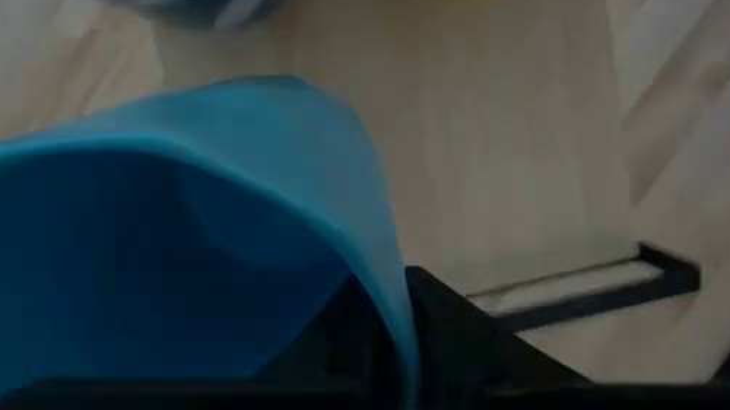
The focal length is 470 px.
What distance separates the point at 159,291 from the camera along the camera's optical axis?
0.136m

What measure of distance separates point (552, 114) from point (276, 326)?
160 millimetres

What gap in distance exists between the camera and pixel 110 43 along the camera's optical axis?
32.9 cm

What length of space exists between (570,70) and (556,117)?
0.072 feet

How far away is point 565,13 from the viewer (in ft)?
0.710

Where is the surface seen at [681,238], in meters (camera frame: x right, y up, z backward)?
(0.258, -0.028, -0.390)

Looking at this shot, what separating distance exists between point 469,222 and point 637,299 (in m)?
0.076

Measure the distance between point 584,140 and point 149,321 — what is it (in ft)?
0.654

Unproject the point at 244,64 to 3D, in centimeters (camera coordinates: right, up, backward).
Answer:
(-5.2, 6.1, -20.4)

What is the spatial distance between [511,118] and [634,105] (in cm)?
21.2

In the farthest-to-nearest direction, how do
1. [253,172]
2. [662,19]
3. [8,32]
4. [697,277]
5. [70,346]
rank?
[662,19]
[8,32]
[697,277]
[70,346]
[253,172]

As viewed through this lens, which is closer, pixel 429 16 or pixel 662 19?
pixel 429 16

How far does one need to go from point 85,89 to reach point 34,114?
4.1 centimetres

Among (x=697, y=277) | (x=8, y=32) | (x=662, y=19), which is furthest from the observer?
(x=662, y=19)

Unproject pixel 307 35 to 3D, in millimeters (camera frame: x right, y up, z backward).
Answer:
(-25, 74, -206)

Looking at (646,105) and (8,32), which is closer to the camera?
(8,32)

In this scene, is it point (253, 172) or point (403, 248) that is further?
point (403, 248)

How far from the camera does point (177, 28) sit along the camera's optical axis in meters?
0.198

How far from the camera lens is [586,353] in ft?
1.299

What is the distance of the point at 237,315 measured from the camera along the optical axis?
5.70 inches

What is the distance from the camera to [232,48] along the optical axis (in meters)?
0.202

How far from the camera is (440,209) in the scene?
0.727ft

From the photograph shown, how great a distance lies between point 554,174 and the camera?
22.5 centimetres
